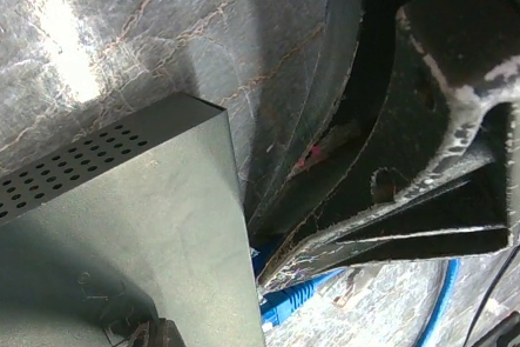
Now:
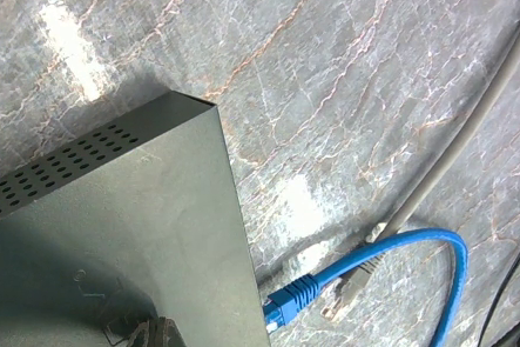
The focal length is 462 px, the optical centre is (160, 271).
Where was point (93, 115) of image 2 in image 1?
[152, 89]
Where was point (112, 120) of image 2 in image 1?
[168, 96]
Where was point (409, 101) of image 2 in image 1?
hidden
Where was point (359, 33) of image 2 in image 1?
hidden
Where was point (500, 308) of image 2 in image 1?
[487, 307]
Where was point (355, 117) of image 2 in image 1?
hidden
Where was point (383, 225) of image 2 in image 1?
hidden
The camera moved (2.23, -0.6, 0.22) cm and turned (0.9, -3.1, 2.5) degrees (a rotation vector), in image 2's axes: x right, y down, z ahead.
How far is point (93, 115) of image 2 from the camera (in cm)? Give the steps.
Match in image 1: (152, 89)
Lens distortion: small
Without the rotation = (152, 89) rotated by (-0.9, 3.1, -2.5) degrees = (169, 97)
Parallax in x = 169 - 93 = 76 px
Pixels from centre = 169 - 160 = 9 px
Depth = (focal length · move right - pixels from centre · move ahead) / parallax = (462 · 2.23 - 9 · 0.22) / 76 = (1030.26 - 1.98) / 76 = 1028.28 / 76 = 13.5 cm
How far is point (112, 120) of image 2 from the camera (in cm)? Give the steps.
Match in image 1: (168, 96)
Lens distortion: small
Without the rotation = (168, 96) rotated by (-0.9, 3.1, -2.5) degrees = (185, 103)
Parallax in x = 185 - 112 = 73 px
Pixels from centre = 185 - 160 = 25 px
Depth = (focal length · move right - pixels from centre · move ahead) / parallax = (462 · 2.23 - 25 · 0.22) / 73 = (1030.26 - 5.5) / 73 = 1024.76 / 73 = 14.0 cm
